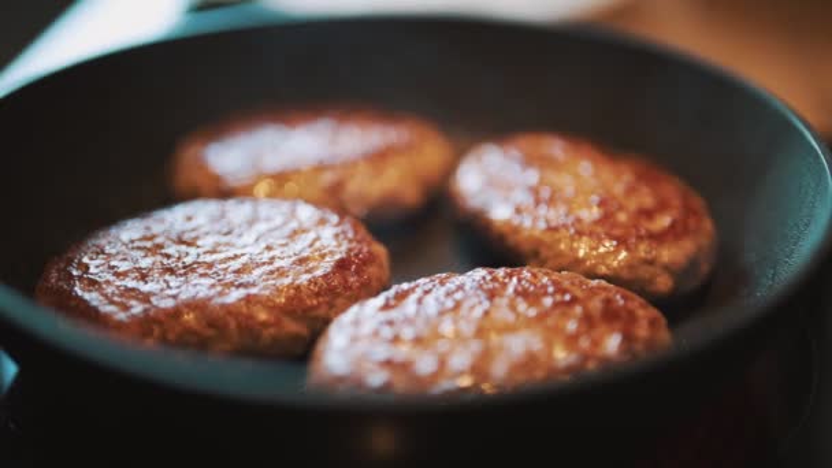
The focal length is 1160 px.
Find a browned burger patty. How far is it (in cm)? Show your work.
Pixel: (485, 333)
Opposite edges: (312, 355), (663, 316)
Span in the image = √((663 − 312)² + (355 − 316)²) = 353 px
True span ≈ 9.5 cm
Depth = focal length × true span / span in the image = 1160 × 9.5 / 353 = 31.2 cm
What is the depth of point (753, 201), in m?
0.401
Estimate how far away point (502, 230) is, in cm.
38.8
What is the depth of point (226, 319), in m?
0.336
